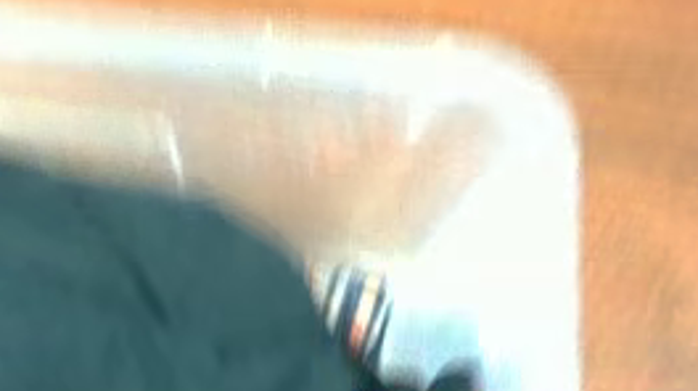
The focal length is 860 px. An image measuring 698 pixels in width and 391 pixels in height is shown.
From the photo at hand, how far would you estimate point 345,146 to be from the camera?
24.4 cm

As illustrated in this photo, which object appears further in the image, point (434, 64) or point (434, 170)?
point (434, 170)

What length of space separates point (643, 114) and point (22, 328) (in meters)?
0.27

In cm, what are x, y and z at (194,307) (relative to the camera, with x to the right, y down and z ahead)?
(-4.6, 3.3, 24.7)

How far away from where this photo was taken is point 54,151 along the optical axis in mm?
256

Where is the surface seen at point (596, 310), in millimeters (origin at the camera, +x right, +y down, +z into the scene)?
(95, 45, 351)

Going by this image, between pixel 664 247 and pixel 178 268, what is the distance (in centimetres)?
20.9

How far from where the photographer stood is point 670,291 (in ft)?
1.18

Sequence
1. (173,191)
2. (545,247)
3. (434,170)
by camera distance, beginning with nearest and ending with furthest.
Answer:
(545,247)
(434,170)
(173,191)

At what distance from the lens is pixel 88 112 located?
0.770ft

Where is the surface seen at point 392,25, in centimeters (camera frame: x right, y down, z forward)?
(1.8, -7.4, 38.5)

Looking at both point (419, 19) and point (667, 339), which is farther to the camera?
point (419, 19)

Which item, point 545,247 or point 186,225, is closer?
point 545,247

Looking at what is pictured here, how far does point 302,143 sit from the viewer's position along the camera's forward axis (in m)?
0.24

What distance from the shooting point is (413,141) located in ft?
0.78

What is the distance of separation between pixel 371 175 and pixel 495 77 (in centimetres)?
5.2

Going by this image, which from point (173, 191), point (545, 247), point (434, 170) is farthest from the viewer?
point (173, 191)

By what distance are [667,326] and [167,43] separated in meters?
0.23

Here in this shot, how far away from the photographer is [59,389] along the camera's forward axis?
0.23m

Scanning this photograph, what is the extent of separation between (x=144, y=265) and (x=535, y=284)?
11.1 cm

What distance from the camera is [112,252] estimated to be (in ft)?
0.80

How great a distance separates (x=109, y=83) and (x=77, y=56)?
0.01 meters

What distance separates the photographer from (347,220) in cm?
28.9
